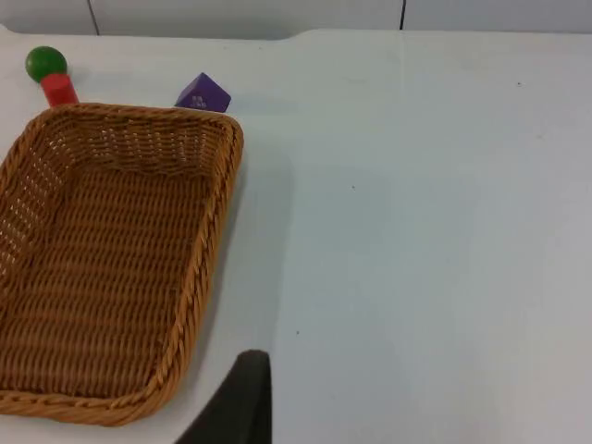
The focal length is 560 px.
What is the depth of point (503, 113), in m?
0.61
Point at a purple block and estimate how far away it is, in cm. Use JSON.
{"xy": [202, 94], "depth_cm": 60.9}
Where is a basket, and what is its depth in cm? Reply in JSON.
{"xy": [116, 191], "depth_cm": 53.6}
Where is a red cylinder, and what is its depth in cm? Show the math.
Position in the image: (56, 85)
Edges: (45, 95), (71, 85)
Span in the image = sqrt((71 - 45)**2 + (95 - 85)**2) = 28 px
Real span ~ 2.7 cm
Distance = focal length * real span / span in the image = 560 * 2.7 / 28 = 54.0 cm
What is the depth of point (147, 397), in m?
0.36
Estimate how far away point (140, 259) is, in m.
0.49
